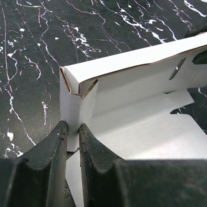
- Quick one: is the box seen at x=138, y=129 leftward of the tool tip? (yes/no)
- no
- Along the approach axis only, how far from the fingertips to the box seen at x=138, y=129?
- 22 millimetres
